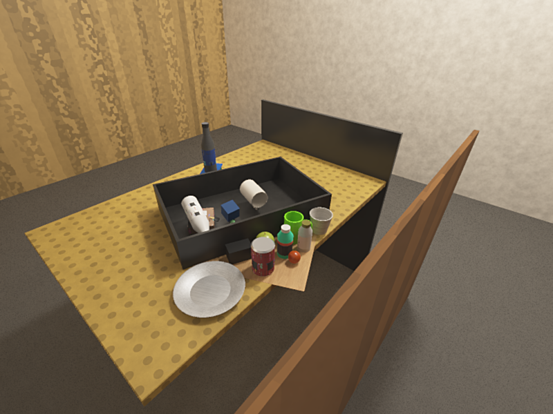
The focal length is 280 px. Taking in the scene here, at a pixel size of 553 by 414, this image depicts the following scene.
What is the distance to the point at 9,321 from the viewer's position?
1520 mm

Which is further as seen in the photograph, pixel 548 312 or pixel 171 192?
pixel 548 312

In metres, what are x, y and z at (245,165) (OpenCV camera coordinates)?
(-0.145, -0.193, 1.313)

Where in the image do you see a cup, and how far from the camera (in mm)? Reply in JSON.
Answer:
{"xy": [320, 225], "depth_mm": 1056}

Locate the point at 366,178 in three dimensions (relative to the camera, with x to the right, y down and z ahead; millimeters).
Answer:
(470, -149, 1484)

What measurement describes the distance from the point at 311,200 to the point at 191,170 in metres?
0.755

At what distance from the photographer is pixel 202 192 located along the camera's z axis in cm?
127.4

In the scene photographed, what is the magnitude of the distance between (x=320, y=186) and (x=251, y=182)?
11.20 inches

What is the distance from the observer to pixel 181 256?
2.959 feet

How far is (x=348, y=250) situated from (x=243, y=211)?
90.3 centimetres

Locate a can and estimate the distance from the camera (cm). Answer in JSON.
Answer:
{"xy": [263, 256], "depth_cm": 85.9}

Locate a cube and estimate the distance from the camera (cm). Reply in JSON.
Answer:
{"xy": [230, 210], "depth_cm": 108.3}

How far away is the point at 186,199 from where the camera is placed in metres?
1.087

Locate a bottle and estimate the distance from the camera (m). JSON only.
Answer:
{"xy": [285, 241], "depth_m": 0.939}

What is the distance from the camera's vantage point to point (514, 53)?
2067mm

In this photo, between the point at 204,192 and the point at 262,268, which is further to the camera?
the point at 204,192

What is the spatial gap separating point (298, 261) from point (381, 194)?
775mm

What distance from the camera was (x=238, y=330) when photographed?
150.7cm

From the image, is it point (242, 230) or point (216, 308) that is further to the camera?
point (242, 230)

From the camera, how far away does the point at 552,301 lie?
1703mm

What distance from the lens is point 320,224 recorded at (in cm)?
105.3
